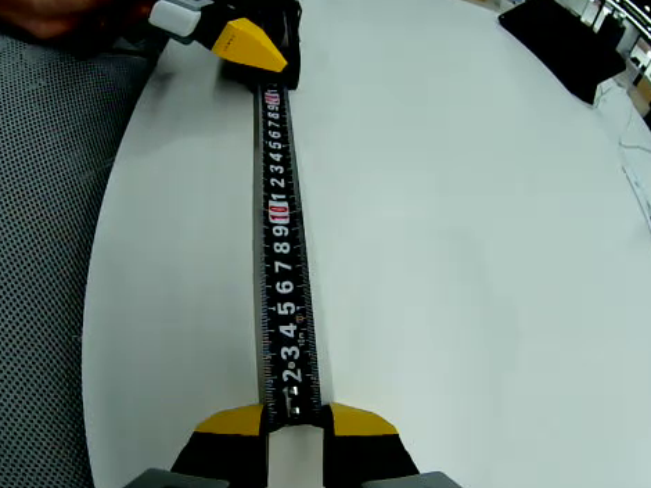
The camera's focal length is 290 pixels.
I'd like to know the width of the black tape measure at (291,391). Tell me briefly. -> 0.8 in wide.
